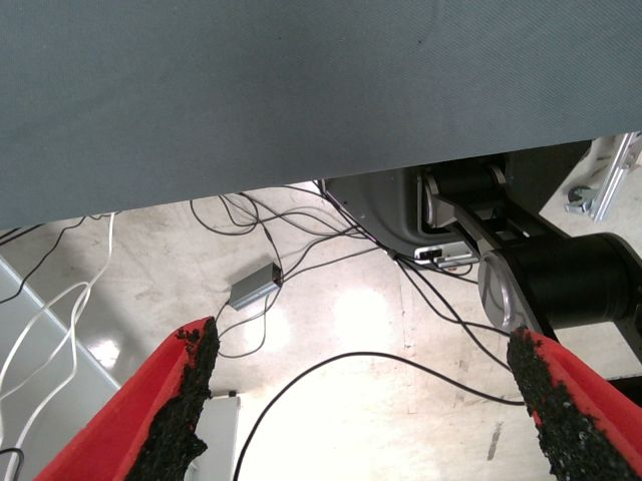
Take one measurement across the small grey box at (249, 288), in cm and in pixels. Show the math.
Physical size ≈ 23.7 cm
Opposite edges: (229, 300), (280, 272)
Size in the image = sqrt((280 - 229)^2 + (300 - 272)^2) = 58 px
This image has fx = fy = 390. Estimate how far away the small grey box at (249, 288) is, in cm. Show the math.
Distance = focal length * physical size / size in the image = 390 * 23.7 / 58 = 159.4 cm
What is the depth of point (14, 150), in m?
0.198
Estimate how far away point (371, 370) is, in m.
2.194
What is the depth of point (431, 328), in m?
1.938
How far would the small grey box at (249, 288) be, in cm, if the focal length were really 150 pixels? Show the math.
Distance = focal length * physical size / size in the image = 150 * 23.7 / 58 = 61.3 cm
